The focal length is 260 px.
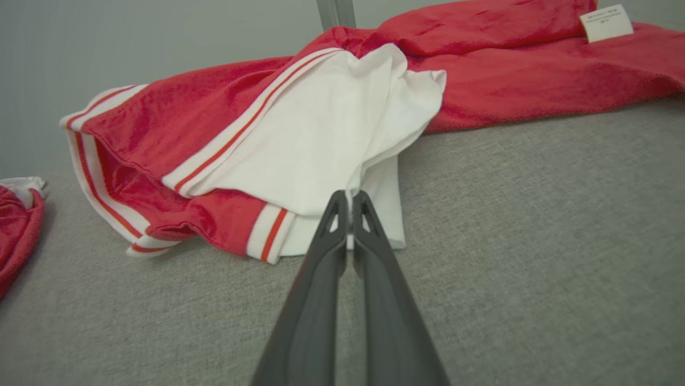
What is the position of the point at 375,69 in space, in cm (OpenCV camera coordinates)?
(2.2, -7.6, 17.2)

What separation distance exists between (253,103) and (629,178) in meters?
0.222

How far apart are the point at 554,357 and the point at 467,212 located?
6.4 cm

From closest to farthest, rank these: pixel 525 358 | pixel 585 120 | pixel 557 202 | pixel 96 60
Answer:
pixel 525 358 < pixel 557 202 < pixel 585 120 < pixel 96 60

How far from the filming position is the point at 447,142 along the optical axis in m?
0.160

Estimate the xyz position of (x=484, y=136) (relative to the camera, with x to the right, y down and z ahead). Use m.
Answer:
(0.086, -0.028, 0.156)

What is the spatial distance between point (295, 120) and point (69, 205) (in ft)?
0.691

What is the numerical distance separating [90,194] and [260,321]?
158 millimetres

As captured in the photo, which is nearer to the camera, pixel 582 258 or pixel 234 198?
pixel 582 258

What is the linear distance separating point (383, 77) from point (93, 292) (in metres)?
0.215

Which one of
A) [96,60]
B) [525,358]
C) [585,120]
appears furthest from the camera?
[96,60]

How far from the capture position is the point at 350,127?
0.156 metres

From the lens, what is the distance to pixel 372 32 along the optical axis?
0.224m

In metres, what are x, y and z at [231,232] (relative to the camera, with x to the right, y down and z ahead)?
(-0.056, 0.025, 0.133)

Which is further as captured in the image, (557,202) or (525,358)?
(557,202)

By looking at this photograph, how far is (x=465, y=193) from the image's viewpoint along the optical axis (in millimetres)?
135

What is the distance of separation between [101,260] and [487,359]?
0.216 m

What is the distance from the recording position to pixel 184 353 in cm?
11.4

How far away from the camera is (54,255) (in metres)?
0.172

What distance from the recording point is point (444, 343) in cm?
9.8

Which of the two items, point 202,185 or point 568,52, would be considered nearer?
point 202,185

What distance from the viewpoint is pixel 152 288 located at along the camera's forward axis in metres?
0.137

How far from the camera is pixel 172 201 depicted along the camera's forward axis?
0.170m
